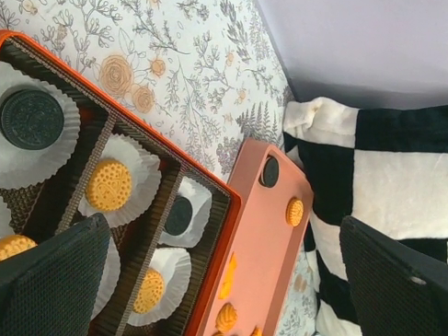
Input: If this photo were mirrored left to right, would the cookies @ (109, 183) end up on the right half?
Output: yes
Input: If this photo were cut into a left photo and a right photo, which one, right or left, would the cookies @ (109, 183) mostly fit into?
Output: left
